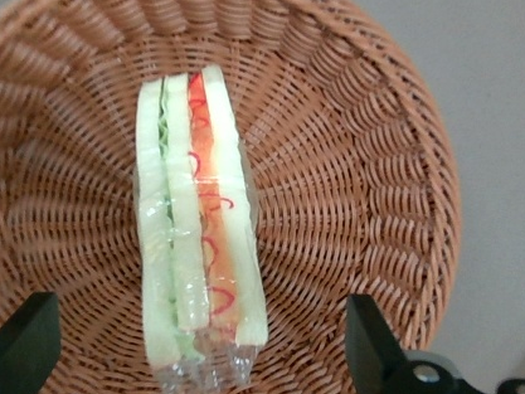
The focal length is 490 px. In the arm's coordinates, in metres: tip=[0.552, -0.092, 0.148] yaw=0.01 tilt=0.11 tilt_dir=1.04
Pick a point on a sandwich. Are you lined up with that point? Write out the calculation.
Sandwich: pixel (195, 233)
Where the gripper would land: (207, 270)
Gap right in the picture ≈ -0.005 m
Gap up in the picture ≈ 0.012 m
Picture right, in the arm's axes = (cos(yaw), sin(yaw)) = (cos(0.01), sin(0.01)) = (1.000, 0.010)
Picture up, in the arm's axes = (-sin(yaw), cos(yaw)) = (-0.010, 1.000)
Move = gap right × picture right + gap up × picture up = -0.005 × (1.000, 0.010) + 0.012 × (-0.010, 1.000) = (-0.005, 0.012) m
Goal = tip + move = (0.552, -0.092) + (-0.005, 0.012) = (0.547, -0.080) m
Length of the move = √((-0.005)² + 0.012²) = 0.013 m
Lined up (within 0.02 m)? 0.013 < 0.02, so yes
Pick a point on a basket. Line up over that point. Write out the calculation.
Basket: pixel (365, 126)
Where the gripper would land: (207, 270)
Gap right in the picture ≈ 0.092 m
Gap up in the picture ≈ 0.054 m
Picture right, in the arm's axes = (cos(yaw), sin(yaw)) = (cos(0.01), sin(0.01)) = (1.000, 0.010)
Picture up, in the arm's axes = (-sin(yaw), cos(yaw)) = (-0.010, 1.000)
Move = gap right × picture right + gap up × picture up = 0.092 × (1.000, 0.010) + 0.054 × (-0.010, 1.000) = (0.091, 0.055) m
Goal = tip + move = (0.552, -0.092) + (0.091, 0.055) = (0.643, -0.037) m
Length of the move = √(0.091² + 0.055²) = 0.106 m
Lined up before the move (within 0.02 m)? 0.106 ≥ 0.02, so no
